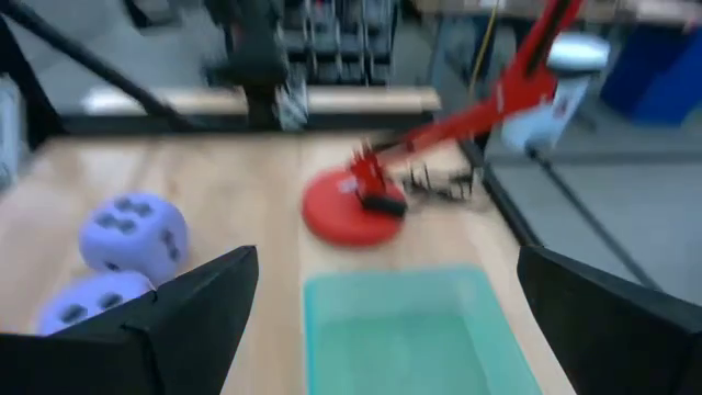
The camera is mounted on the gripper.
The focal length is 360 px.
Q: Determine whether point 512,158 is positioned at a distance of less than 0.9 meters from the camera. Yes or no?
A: no
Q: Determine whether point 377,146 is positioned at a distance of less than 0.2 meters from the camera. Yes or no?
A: no
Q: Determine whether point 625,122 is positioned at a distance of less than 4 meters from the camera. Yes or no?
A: yes
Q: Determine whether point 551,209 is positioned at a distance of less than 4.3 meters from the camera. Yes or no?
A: yes
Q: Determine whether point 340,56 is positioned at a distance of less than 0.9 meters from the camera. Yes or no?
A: no
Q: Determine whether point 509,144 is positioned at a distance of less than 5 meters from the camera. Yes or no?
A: yes
